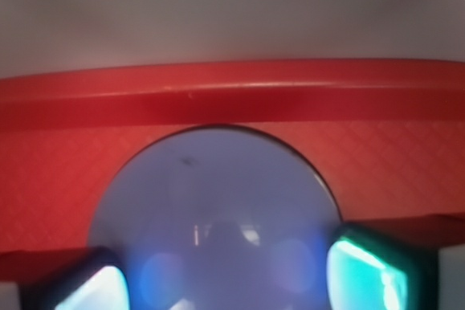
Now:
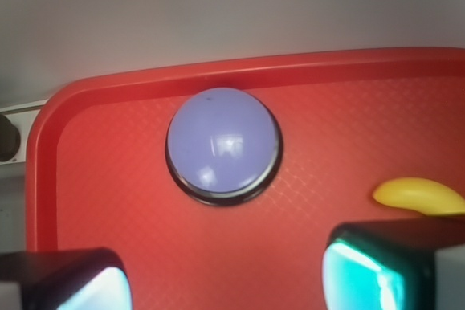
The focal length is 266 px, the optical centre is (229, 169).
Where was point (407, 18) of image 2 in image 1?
out of view
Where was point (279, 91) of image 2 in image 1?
[335, 130]
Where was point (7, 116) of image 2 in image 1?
out of view
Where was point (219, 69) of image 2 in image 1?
[220, 79]
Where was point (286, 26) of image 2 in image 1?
out of view
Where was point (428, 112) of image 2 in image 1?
out of view
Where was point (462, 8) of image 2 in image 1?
out of view
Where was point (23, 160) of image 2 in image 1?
out of view
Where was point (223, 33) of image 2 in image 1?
out of view
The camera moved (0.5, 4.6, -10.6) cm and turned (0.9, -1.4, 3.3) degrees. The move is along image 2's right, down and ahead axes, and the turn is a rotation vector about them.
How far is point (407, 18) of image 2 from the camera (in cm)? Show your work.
In image 1: out of view, so can't triangulate
Estimated depth ≈ 16.5 cm
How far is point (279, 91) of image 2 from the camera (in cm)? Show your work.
In image 1: (335, 130)
Lens distortion: small
With the camera's turn undone = (335, 130) rotated by (-0.9, 1.4, -3.3) degrees = (340, 128)
Disparity in x = 340 − 279 = 61 px
Pixels from centre = 340 − 229 = 111 px
Depth = (focal length × move right − pixels from centre × move ahead) ÷ disparity = (266 × 0.5 − 111 × (-10.6)) ÷ 61 = (133 − (-1176.6)) ÷ 61 = 1309.6 ÷ 61 = 21.5 cm
